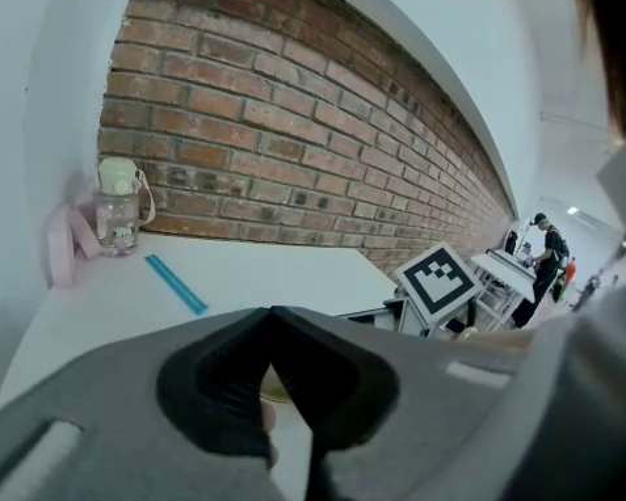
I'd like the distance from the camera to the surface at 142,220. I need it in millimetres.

Approximately 316 mm.

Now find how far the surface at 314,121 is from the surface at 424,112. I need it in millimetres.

Approximately 496 mm.

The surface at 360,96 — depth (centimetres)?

Approximately 45.9 cm.

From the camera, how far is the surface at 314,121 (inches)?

Approximately 17.2 in.

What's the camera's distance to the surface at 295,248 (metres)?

Approximately 0.610 m.

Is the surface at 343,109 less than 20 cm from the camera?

No.

